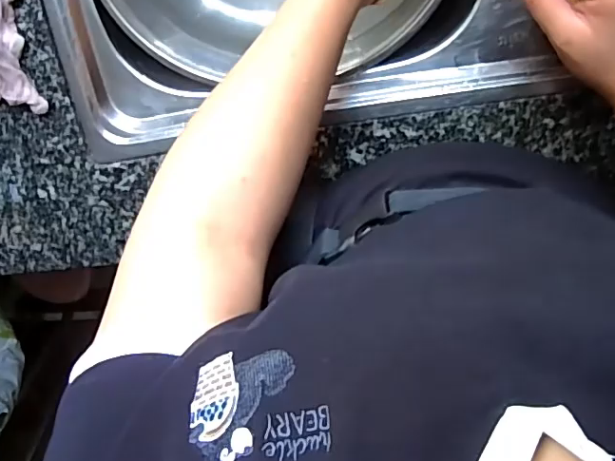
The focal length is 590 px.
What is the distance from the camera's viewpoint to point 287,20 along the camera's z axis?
0.36 metres

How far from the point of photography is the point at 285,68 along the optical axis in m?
0.34

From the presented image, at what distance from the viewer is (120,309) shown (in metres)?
0.29

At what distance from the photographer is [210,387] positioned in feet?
0.67

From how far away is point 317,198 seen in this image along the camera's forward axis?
1.430 feet
